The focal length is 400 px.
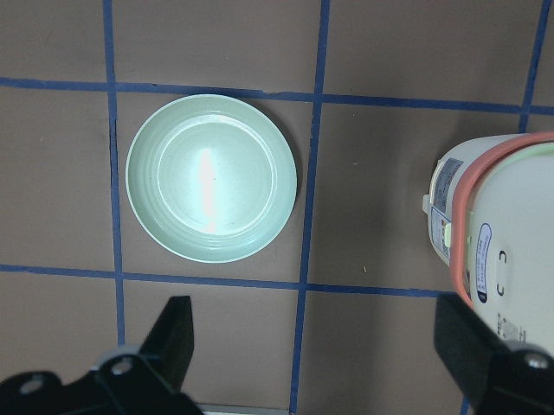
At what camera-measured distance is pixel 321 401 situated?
54.1cm

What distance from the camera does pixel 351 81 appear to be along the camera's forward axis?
0.47 meters

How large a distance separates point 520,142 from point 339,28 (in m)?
0.24

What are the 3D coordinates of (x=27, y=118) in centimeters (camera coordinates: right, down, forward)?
(-30.5, -10.9, 48.4)

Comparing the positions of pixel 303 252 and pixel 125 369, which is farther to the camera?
pixel 303 252

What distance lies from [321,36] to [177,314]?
41.5 cm

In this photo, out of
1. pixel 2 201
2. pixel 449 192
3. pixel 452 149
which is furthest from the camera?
pixel 2 201

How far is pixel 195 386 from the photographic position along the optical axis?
0.54 metres

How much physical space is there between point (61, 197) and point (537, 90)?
58.8cm

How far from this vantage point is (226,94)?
1.552 ft

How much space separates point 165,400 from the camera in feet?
0.29

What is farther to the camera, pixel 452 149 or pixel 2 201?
pixel 2 201

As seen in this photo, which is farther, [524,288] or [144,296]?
[144,296]

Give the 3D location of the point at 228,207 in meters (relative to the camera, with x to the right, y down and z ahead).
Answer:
(-0.063, -0.002, 0.495)

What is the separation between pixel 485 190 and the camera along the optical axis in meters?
0.33

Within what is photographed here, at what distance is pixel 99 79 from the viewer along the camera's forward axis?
47.4 cm

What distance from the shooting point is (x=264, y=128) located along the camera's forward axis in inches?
18.65

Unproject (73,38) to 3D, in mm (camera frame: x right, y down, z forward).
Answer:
(-240, -199, 466)

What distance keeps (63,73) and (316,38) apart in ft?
0.98

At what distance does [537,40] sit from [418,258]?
288mm

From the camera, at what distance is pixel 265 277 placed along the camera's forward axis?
1.685 feet

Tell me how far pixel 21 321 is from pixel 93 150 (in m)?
0.25

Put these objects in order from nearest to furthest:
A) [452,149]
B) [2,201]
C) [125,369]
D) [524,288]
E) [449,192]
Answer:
[125,369]
[524,288]
[449,192]
[452,149]
[2,201]
